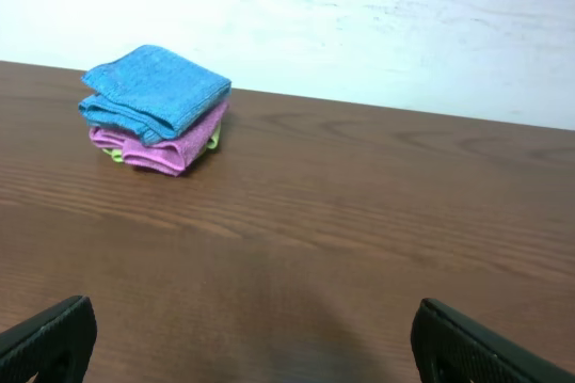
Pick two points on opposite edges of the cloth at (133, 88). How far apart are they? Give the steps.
True size ≈ 13.1 cm
Edges: (87, 71), (201, 114)
Size in pixels = √((201 - 87)² + (114 - 71)²) = 122 px
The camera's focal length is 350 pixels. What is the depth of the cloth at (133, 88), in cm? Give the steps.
Distance from the camera = focal length × true size / size in pixels = 350 × 13.1 / 122 = 37.6 cm
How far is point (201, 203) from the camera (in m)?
0.363
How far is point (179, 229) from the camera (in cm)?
33.2
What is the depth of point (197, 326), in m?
0.255
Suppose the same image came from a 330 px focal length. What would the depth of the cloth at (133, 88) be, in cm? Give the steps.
Distance from the camera = focal length × true size / size in pixels = 330 × 13.1 / 122 = 35.4 cm
